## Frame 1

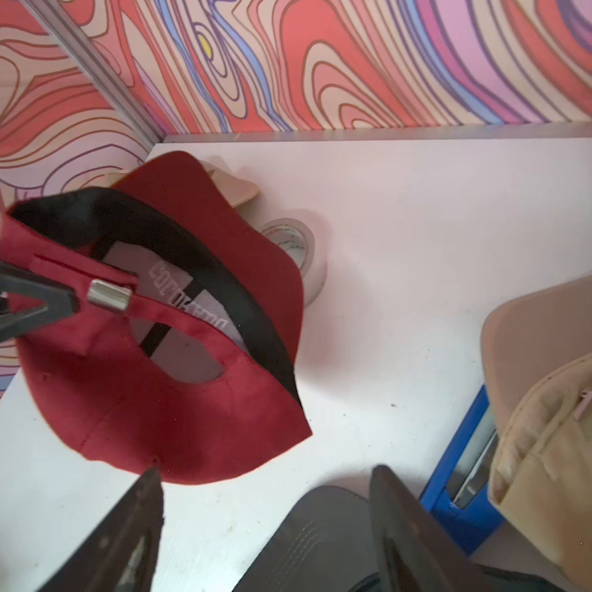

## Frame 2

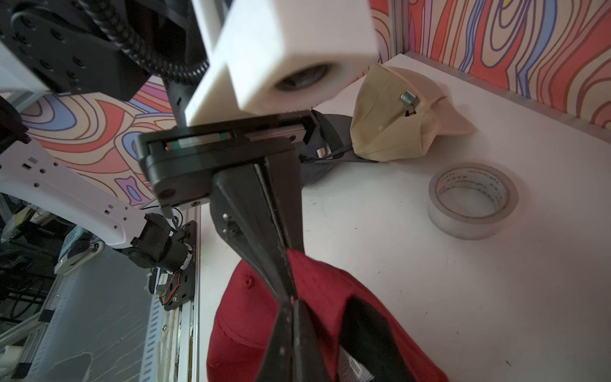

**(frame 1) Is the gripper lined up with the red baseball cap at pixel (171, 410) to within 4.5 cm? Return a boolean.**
false

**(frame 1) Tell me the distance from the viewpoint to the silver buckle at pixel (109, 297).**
19.5 cm

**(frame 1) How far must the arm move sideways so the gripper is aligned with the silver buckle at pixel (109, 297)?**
left 9.6 cm

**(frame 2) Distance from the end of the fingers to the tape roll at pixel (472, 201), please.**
37.0 cm

